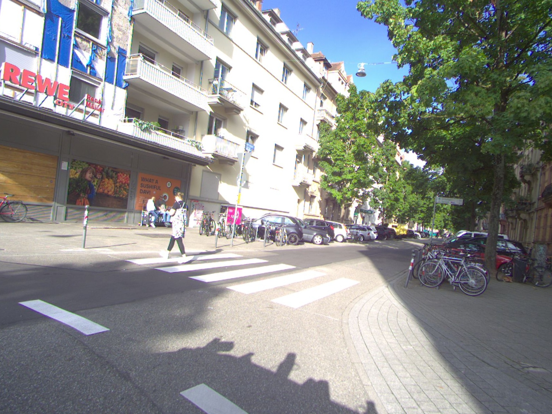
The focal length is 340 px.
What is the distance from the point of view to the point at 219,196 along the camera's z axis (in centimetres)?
2204

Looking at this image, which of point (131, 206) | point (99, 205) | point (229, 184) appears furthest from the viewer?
point (229, 184)

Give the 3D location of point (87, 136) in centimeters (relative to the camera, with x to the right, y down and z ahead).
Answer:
(-764, -274, 1438)

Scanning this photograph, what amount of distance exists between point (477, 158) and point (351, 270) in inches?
351

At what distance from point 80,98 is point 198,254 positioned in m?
8.87

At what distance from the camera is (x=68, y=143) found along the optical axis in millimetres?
13799

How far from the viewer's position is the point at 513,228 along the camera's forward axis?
42.0 metres

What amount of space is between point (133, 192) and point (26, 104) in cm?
624

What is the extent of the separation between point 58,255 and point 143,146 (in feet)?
25.5

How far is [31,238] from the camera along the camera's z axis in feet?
30.8

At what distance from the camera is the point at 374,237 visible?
32.7 metres

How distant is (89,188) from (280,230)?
8.28 meters

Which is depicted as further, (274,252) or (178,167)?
(178,167)

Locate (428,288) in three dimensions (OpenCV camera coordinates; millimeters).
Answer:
(4124, 2127, 8909)

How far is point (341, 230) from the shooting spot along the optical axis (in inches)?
1003

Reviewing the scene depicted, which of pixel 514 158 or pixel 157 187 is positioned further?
pixel 157 187

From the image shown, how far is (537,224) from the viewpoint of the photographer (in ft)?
95.4

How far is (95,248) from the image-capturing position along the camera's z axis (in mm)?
9179

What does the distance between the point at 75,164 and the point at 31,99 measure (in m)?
2.56

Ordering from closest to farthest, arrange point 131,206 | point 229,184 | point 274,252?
1. point 274,252
2. point 131,206
3. point 229,184

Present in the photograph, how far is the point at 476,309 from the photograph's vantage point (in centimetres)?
684

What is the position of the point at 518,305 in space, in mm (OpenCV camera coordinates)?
(5751, 2242, 7710)

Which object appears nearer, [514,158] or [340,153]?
[514,158]
